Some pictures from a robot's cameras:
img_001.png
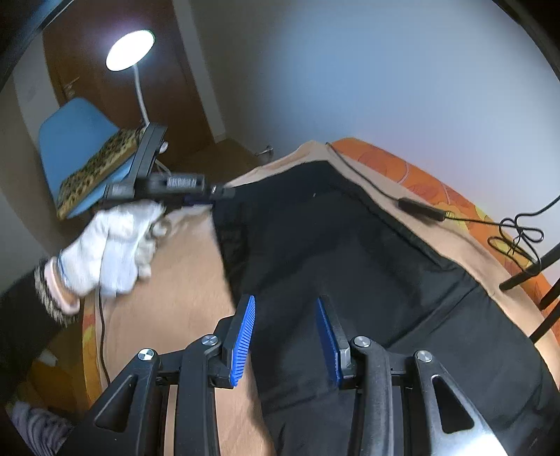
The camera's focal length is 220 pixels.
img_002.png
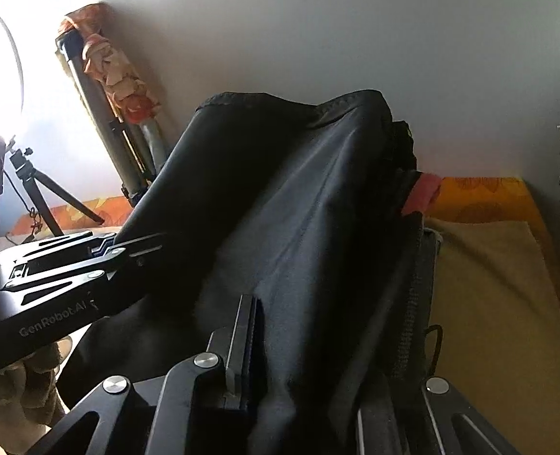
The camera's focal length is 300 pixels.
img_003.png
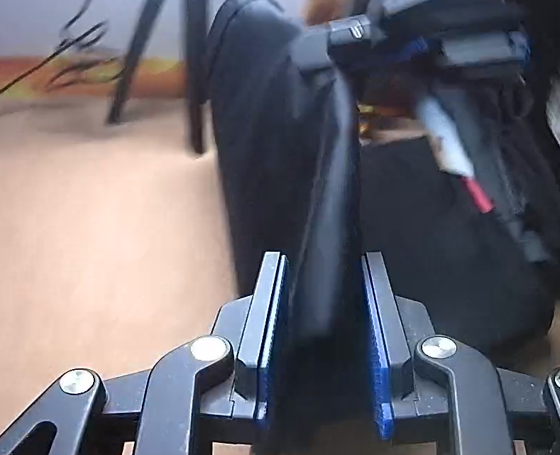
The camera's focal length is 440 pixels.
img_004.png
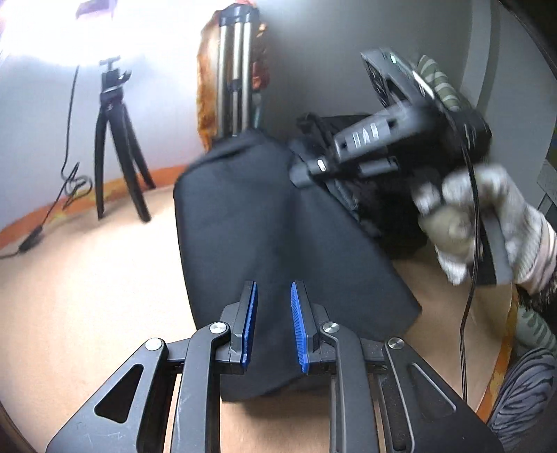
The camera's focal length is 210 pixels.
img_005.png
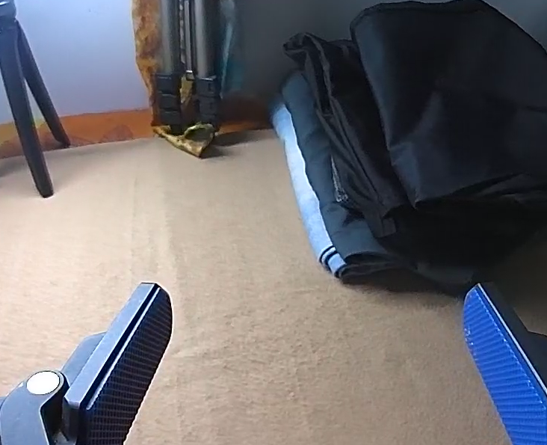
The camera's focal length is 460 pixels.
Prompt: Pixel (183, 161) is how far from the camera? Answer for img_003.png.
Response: I'd estimate 34.7 cm.

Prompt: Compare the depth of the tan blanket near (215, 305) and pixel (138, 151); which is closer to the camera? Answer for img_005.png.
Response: The closer one is the tan blanket near (215, 305).

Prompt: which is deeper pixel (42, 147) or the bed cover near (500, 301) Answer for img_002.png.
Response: That's pixel (42, 147).

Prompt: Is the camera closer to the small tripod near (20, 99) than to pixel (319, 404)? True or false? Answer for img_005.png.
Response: false

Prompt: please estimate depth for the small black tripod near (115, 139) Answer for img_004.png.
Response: I'd say 18.2 cm.

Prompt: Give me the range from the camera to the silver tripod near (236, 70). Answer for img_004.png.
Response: It's roughly 25.0 cm from the lens.

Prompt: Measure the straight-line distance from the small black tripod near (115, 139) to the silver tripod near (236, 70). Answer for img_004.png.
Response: ~19.9 cm

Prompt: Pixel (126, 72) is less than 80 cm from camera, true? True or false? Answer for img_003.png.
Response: true

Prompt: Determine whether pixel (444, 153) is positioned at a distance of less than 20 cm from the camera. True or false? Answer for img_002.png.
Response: false

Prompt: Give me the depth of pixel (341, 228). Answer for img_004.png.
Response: 16.4 cm, roughly.

